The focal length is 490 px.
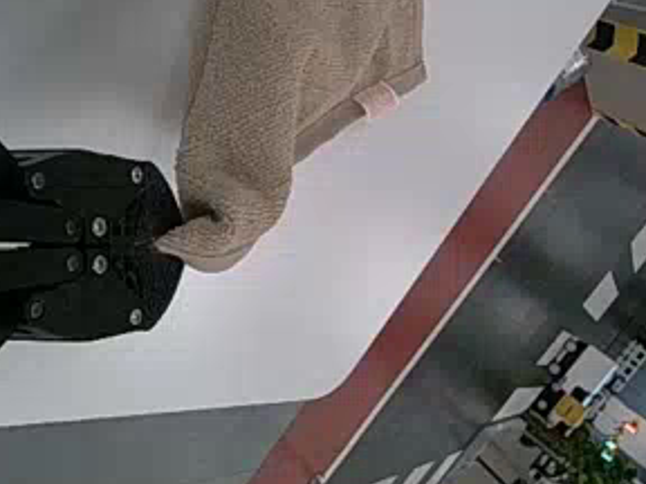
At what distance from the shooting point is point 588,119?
2.74 metres

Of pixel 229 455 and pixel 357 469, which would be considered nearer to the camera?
pixel 229 455

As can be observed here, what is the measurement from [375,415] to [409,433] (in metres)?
0.95

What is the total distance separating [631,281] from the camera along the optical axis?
7.31 metres

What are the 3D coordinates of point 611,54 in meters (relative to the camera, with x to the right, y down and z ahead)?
(1.229, -0.799, 1.999)

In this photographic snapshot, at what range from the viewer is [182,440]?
194.4cm

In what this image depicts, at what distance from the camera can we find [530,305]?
4234mm

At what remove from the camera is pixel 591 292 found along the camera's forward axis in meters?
5.76

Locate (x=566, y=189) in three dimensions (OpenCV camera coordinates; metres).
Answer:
(1.634, -0.353, 3.177)

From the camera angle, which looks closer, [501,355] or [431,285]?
[431,285]

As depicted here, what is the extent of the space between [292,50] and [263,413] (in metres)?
2.19

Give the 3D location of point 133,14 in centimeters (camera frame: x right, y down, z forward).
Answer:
(-8.3, -10.0, 21.7)

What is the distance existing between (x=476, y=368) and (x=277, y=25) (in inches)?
173.54

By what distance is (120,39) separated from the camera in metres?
0.22

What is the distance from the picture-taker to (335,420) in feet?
9.19

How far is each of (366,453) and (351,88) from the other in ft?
11.84

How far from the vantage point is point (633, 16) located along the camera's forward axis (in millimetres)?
1935

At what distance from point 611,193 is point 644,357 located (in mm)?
10769

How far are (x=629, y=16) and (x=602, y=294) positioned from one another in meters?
5.33

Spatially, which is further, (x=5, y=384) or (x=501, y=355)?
(x=501, y=355)

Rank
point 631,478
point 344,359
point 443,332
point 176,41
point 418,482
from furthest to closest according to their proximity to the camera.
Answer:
1. point 631,478
2. point 418,482
3. point 443,332
4. point 344,359
5. point 176,41

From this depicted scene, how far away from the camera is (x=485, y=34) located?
1.242 ft

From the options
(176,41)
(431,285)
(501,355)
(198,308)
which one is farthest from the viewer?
(501,355)
